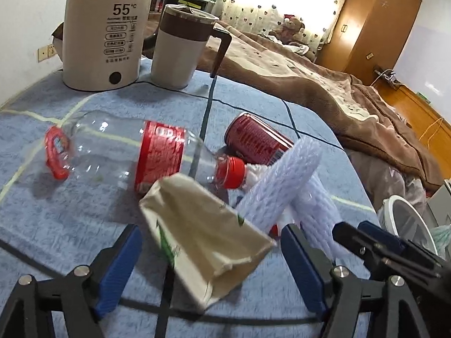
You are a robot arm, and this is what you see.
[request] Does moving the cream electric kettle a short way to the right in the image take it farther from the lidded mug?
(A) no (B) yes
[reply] (A)
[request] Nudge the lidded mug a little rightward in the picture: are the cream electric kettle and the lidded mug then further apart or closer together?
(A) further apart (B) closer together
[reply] (A)
